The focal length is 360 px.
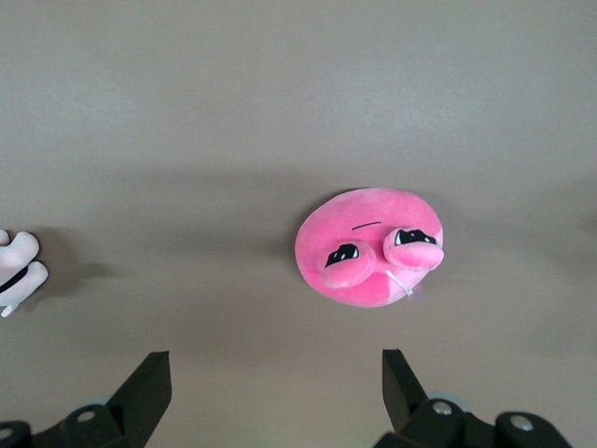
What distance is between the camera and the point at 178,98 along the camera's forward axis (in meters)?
0.524

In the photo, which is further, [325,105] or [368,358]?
[368,358]

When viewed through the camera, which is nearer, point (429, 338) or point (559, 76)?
point (559, 76)

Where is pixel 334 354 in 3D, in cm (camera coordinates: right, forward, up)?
(5.6, 59.7, -21.3)

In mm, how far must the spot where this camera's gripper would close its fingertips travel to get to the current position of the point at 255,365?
492

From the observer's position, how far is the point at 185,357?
0.626 m

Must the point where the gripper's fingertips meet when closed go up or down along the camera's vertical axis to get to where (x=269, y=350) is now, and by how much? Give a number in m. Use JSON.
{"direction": "down", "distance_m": 0.151}

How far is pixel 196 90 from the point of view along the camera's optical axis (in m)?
0.519

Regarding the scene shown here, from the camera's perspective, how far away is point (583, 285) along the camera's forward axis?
52.9cm

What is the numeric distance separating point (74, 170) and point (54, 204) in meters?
0.071

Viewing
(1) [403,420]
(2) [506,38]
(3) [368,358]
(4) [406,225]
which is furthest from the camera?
(3) [368,358]

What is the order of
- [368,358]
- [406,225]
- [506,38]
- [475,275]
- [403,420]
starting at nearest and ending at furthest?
1. [403,420]
2. [406,225]
3. [506,38]
4. [475,275]
5. [368,358]

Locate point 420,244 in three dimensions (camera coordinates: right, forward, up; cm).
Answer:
(11.8, 35.7, -1.8)

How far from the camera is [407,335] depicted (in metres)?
0.576

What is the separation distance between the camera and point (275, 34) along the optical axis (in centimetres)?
49.1

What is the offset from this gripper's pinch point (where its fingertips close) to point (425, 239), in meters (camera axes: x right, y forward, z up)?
(0.139, 0.205, 0.046)

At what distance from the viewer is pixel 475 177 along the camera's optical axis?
50.9cm

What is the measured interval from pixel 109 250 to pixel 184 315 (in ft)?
0.533

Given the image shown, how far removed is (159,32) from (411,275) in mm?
473

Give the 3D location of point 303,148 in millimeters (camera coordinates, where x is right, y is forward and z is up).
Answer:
(4, 524, 111)

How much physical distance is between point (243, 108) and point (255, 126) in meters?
0.029

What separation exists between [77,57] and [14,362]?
1.840 feet

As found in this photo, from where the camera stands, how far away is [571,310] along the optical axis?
540 mm

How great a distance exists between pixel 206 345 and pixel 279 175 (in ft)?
1.048

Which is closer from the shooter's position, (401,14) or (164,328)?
(401,14)

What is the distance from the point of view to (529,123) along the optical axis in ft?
1.592

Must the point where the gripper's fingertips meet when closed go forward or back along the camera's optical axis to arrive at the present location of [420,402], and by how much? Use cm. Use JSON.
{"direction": "back", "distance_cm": 5.0}
